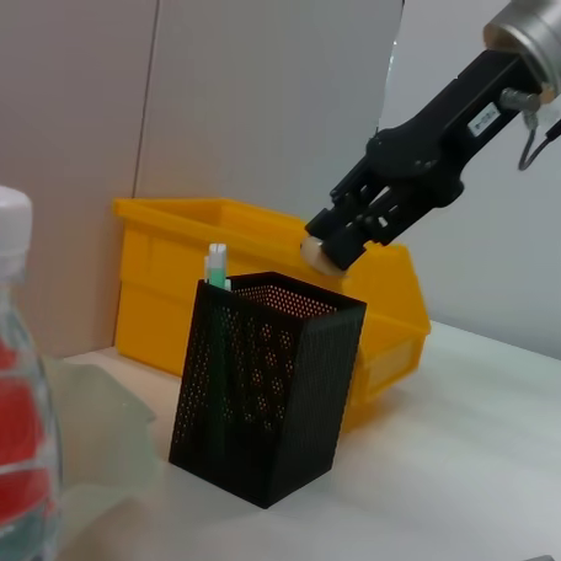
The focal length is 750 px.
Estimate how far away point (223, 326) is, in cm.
40.5
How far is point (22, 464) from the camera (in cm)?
17.7
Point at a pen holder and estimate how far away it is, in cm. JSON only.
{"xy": [273, 341], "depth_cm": 39.1}
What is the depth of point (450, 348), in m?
0.798
